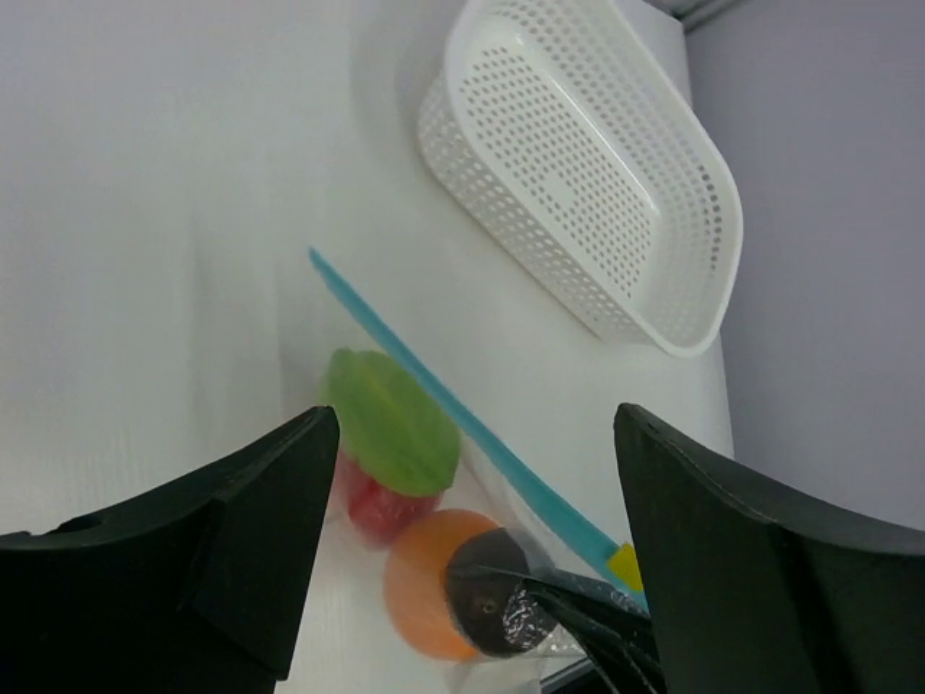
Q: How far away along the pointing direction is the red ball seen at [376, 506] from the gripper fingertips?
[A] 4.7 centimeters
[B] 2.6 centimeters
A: A
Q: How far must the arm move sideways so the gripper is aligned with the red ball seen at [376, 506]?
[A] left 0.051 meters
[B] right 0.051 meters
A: A
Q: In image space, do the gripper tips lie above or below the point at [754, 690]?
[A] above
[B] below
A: A
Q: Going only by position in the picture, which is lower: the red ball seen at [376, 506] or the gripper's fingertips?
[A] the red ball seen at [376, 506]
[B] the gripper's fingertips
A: A
